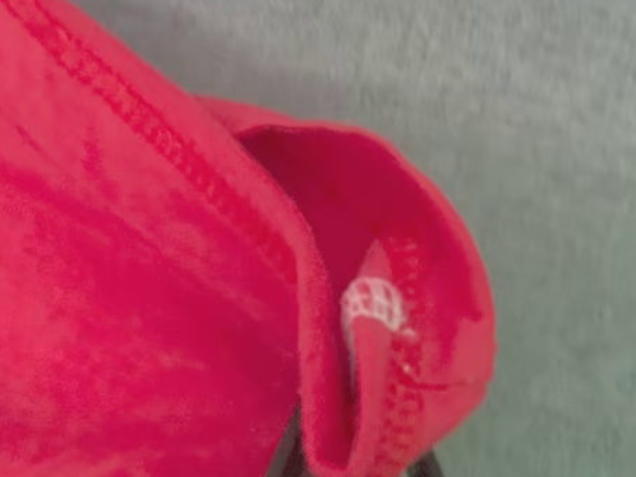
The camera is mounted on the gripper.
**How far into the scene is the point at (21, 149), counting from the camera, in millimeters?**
131

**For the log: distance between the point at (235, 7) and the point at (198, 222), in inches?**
1.7

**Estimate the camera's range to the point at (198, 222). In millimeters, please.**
119

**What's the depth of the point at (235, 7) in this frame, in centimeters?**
13.5

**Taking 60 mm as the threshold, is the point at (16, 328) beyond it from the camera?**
Yep.

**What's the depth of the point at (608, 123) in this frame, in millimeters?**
124

